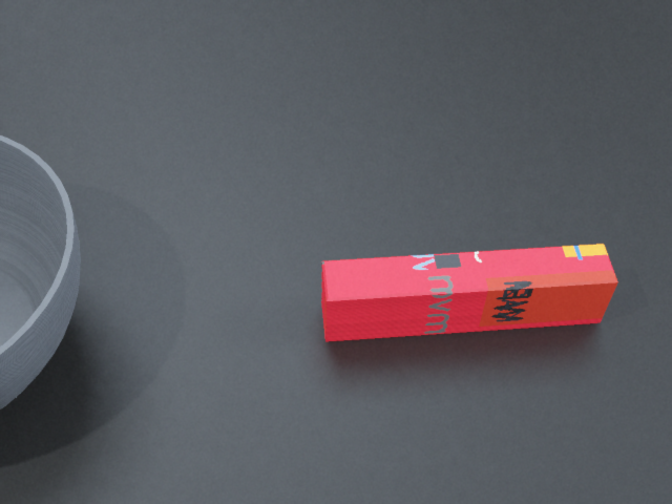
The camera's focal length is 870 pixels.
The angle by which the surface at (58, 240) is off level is 66 deg.
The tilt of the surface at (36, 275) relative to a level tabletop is 46 deg.
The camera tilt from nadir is 39 deg.
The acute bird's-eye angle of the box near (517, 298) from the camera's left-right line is 5 deg.
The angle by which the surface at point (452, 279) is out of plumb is 90 deg.
